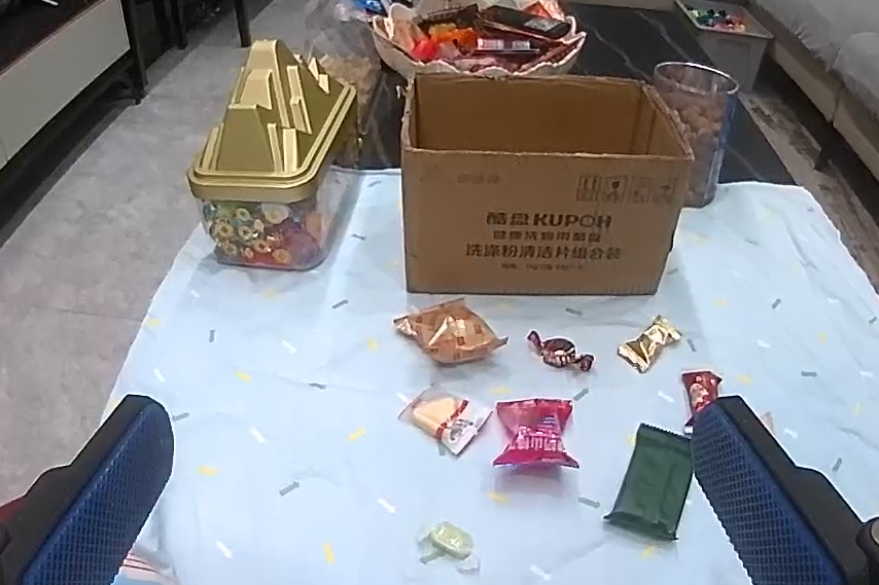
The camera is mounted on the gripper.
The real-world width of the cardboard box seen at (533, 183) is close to 23 cm.
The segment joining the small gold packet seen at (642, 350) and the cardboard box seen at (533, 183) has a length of 17 cm.
